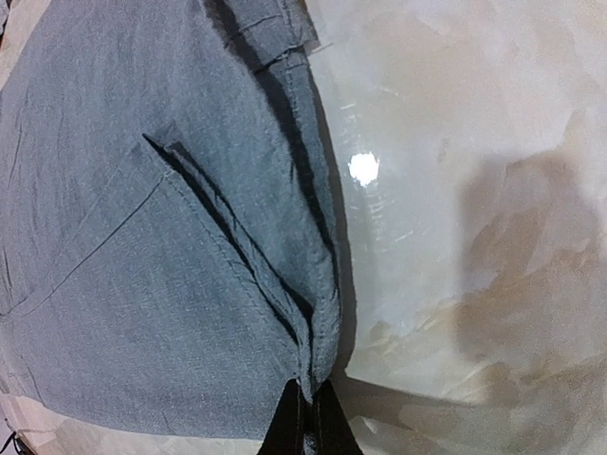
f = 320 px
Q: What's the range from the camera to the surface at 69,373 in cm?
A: In this image, the depth of the surface at 69,373 is roughly 15.5 centimetres.
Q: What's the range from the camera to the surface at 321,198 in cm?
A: In this image, the depth of the surface at 321,198 is roughly 8.7 centimetres.
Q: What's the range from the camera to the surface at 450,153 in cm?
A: In this image, the depth of the surface at 450,153 is roughly 7.6 centimetres.
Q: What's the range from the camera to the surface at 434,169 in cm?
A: In this image, the depth of the surface at 434,169 is roughly 7.8 centimetres.
